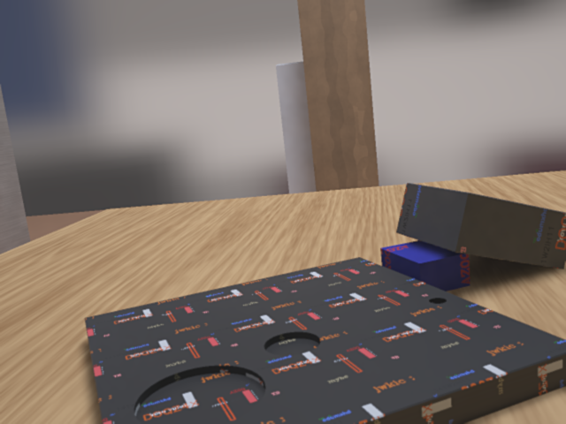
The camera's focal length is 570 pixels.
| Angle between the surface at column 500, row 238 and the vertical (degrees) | 0 |
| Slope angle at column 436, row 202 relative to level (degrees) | 72 |
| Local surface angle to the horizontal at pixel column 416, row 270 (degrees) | 90 |
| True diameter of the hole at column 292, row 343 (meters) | 0.027 |
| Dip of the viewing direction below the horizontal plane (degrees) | 10 |
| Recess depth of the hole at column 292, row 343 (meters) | 0.004 |
